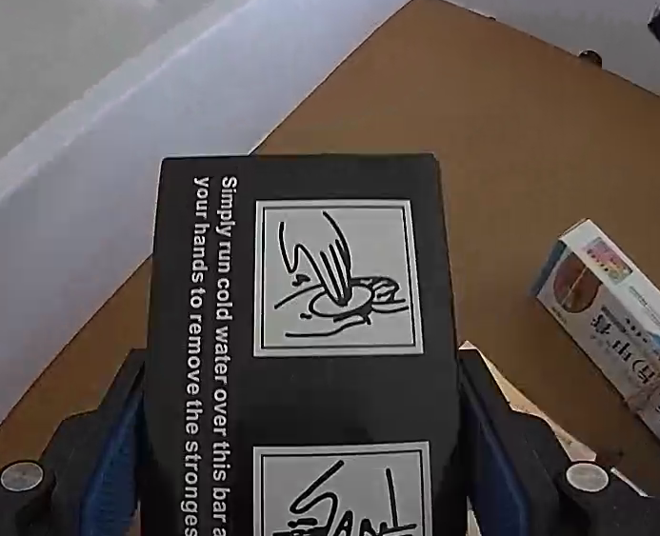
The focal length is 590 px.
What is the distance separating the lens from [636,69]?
381mm

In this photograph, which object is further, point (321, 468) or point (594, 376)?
point (594, 376)

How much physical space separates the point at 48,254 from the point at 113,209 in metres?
0.036

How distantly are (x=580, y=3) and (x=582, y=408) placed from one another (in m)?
0.294

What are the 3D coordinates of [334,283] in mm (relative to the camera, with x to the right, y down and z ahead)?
(1, 3, 104)

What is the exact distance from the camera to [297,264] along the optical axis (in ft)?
0.345

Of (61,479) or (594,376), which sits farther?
(594,376)

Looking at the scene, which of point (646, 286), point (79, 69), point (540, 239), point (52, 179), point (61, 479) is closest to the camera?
point (61, 479)

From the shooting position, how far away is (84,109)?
196 millimetres

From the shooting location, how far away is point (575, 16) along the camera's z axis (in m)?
0.378

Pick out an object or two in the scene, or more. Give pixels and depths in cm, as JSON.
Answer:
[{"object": "container", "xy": [123, 95], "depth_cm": 20.3}, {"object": "blue-and-white packet", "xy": [656, 343], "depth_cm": 21.1}, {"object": "black box", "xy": [299, 409], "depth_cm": 9.5}]

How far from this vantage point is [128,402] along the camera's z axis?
0.308 feet

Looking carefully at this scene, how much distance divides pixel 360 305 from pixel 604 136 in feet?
1.017

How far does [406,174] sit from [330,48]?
0.250 meters

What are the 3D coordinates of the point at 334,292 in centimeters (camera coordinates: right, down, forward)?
(0.1, 0.4, 10.4)

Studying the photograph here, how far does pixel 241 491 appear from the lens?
0.090 meters

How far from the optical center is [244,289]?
0.337 ft

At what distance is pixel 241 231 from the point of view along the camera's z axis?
107mm
